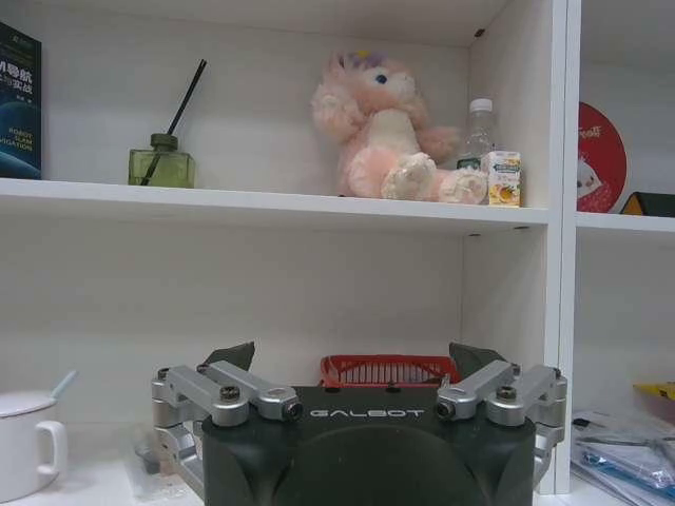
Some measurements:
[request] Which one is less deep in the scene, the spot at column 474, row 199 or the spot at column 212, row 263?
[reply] the spot at column 474, row 199
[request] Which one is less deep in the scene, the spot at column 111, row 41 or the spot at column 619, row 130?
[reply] the spot at column 111, row 41
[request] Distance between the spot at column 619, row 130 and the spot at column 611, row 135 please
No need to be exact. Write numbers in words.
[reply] five inches
